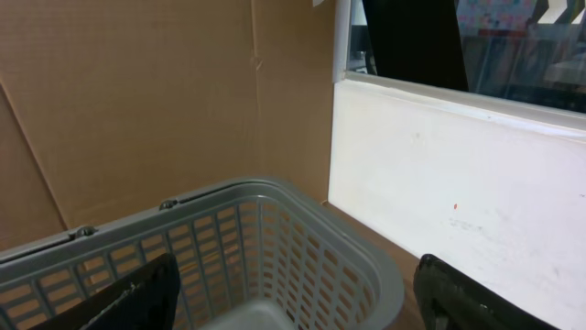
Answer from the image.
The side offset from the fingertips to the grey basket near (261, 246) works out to 5.6 cm left.
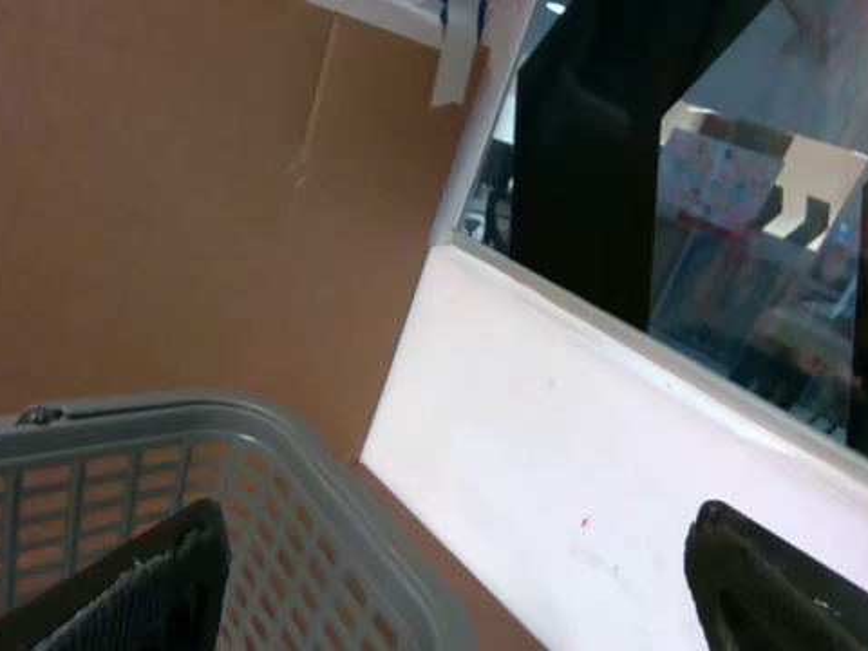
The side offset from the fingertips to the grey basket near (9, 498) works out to 28.1 cm left.
